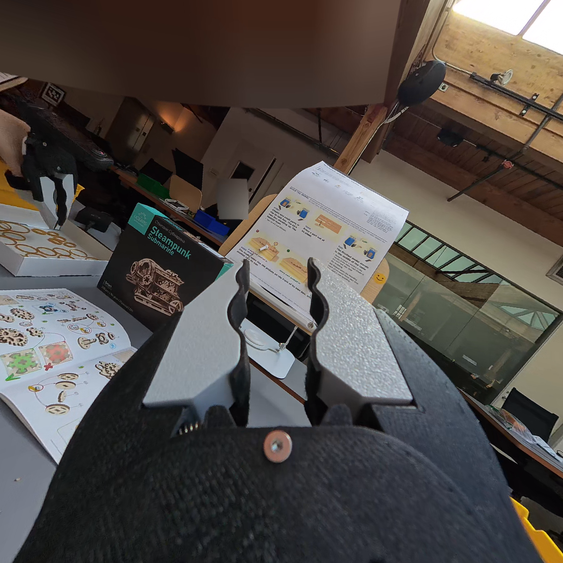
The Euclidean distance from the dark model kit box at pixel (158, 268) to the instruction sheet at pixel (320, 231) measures 1.1 feet.
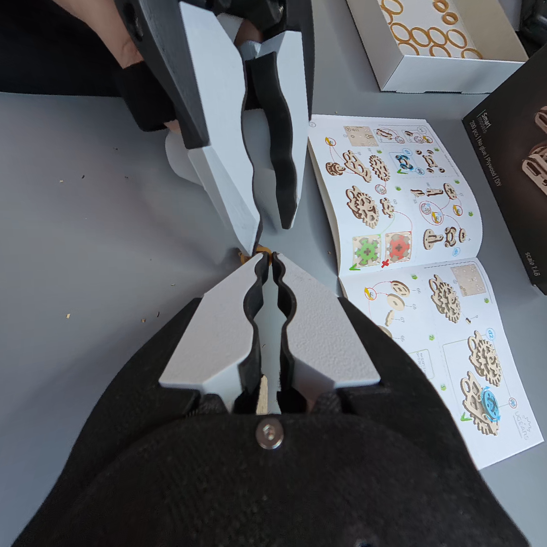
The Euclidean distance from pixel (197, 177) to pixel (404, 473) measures 0.5 feet.
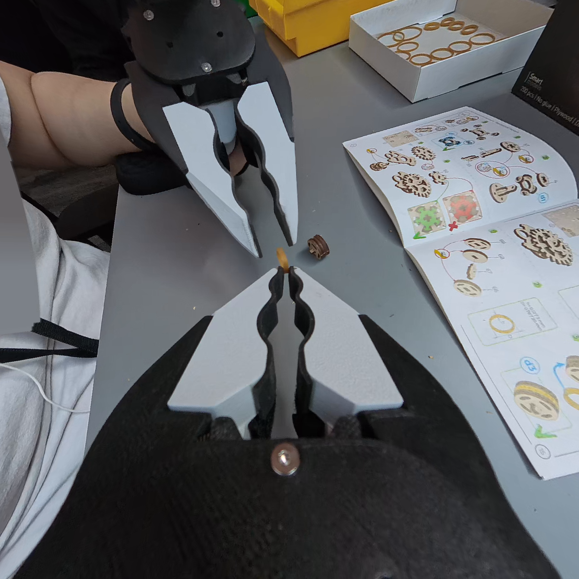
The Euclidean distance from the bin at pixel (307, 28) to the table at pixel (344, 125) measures 0.7 feet.
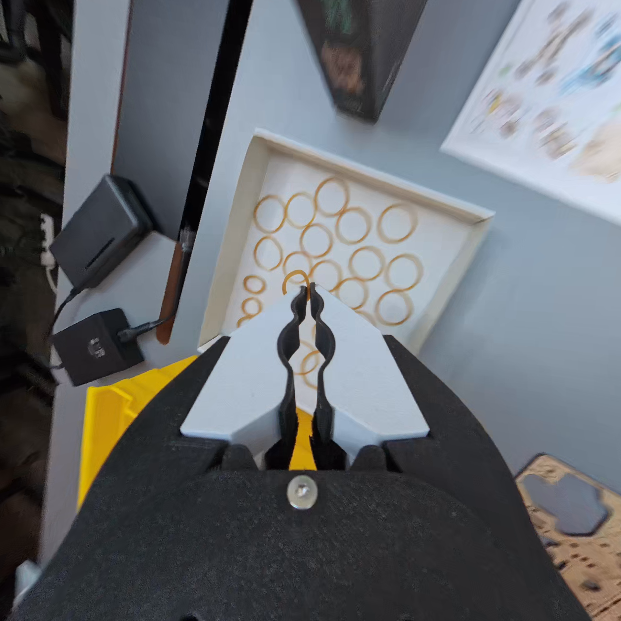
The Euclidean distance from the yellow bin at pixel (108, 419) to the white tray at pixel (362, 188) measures 0.9 feet.
